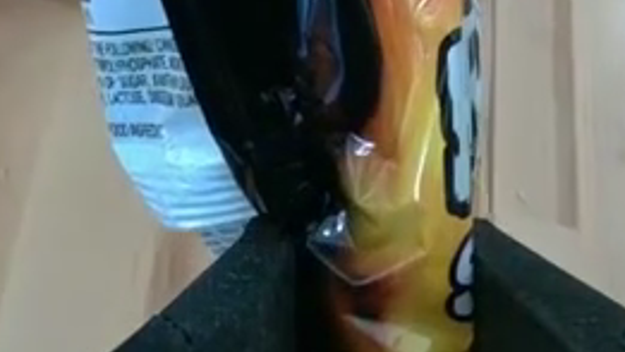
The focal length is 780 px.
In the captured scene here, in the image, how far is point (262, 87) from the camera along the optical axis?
0.292 feet

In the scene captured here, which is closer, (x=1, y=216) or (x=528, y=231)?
(x=1, y=216)

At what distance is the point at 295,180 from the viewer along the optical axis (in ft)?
0.299

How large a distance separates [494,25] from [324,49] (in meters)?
0.280

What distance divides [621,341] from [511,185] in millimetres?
262

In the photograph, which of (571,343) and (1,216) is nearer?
(571,343)

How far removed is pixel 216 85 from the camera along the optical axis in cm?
8.9

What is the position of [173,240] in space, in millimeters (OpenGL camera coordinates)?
(-47, -21, -263)

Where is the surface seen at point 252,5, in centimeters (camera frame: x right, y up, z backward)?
(-0.7, 1.9, -8.7)

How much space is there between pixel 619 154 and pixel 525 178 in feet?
0.190

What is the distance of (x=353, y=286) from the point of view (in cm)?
9.1

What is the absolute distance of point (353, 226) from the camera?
0.295 ft

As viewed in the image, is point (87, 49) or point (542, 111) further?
point (542, 111)

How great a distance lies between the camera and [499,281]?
0.085m

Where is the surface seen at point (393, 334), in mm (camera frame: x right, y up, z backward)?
(9, -18, -90)

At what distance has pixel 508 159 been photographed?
0.330m

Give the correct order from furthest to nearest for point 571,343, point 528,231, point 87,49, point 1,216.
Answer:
point 528,231
point 87,49
point 1,216
point 571,343

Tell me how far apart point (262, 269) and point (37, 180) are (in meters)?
0.182

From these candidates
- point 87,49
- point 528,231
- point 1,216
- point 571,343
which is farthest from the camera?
point 528,231

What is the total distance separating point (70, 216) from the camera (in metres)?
0.251

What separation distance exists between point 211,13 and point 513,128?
0.268 metres

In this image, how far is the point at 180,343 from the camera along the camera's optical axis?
0.071 meters

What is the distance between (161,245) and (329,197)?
0.178m
